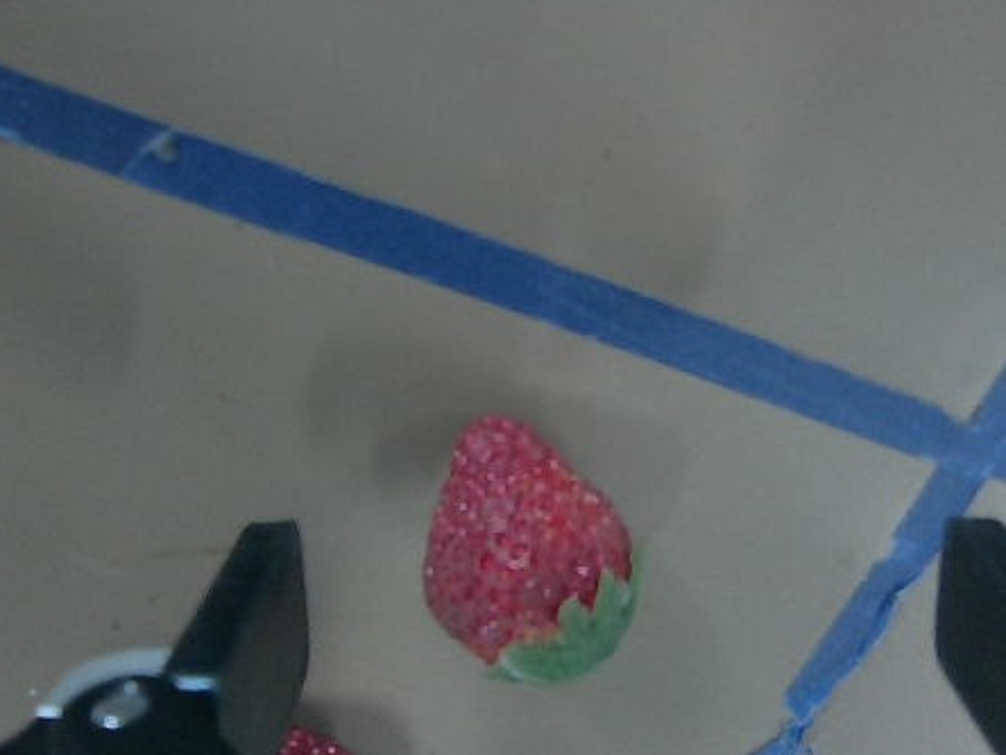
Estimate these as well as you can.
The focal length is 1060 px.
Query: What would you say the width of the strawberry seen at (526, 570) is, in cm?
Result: approx. 3.3 cm
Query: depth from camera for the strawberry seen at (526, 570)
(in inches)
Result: approx. 5.8 in
